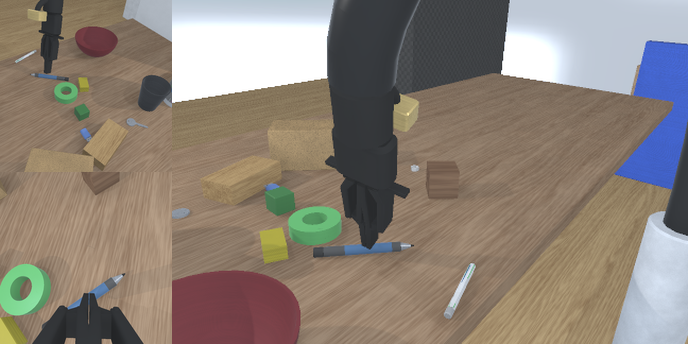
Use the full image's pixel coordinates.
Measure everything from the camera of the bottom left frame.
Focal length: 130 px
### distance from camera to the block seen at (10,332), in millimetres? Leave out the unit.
160

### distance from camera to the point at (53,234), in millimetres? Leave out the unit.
215

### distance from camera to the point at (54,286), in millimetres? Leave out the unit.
185

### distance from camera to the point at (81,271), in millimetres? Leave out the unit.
183

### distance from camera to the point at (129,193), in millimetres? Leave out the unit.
208

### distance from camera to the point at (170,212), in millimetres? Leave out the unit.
183

